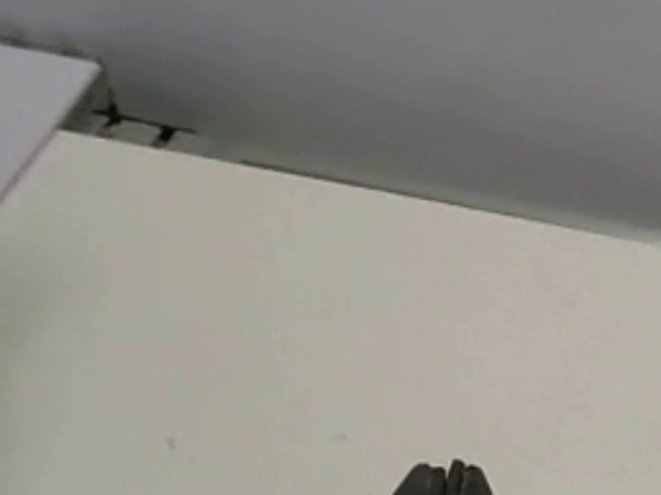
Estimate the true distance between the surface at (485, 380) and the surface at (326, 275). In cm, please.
8.9cm.

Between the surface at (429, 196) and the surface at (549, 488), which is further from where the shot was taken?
The surface at (429, 196).

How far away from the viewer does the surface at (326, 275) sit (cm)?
44.7cm.

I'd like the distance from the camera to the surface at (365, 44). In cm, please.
49.2cm.

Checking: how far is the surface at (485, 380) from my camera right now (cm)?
40.0cm.

